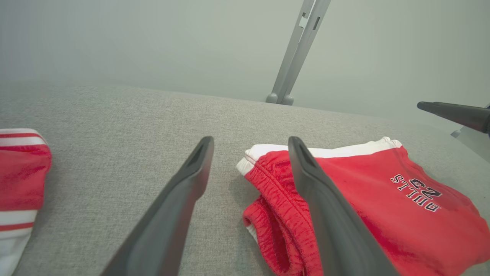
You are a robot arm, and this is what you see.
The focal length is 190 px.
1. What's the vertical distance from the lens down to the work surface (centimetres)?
16.8 centimetres
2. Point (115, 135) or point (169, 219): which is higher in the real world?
point (169, 219)
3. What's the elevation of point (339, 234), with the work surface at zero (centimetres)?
11.5 centimetres
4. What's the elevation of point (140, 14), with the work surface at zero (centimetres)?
4.5 centimetres
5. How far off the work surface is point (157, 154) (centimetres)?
0.0 centimetres
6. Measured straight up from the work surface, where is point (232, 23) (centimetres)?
6.8 centimetres
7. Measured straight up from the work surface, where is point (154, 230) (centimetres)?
10.4 centimetres
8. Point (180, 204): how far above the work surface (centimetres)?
10.2 centimetres
